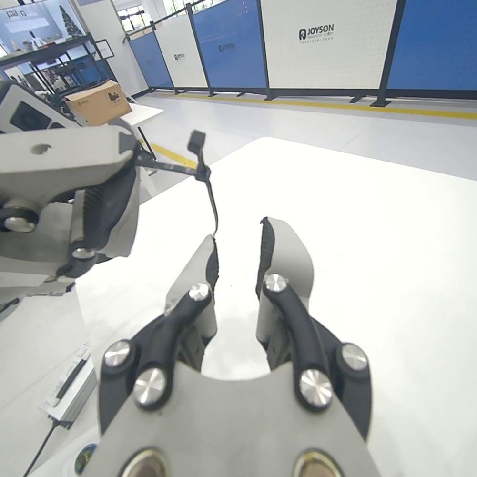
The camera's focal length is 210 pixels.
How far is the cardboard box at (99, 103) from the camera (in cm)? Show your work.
Physical size ≈ 32.0 cm
Edge pixels: (74, 113), (124, 95)
Size in pixels = √((124 - 74)² + (113 - 95)²) = 53 px
Depth = focal length · physical size / size in pixels = 210 · 32.0 / 53 = 126.8 cm
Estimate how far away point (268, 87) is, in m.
2.75
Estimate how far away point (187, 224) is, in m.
0.41
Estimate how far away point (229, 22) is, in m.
2.56
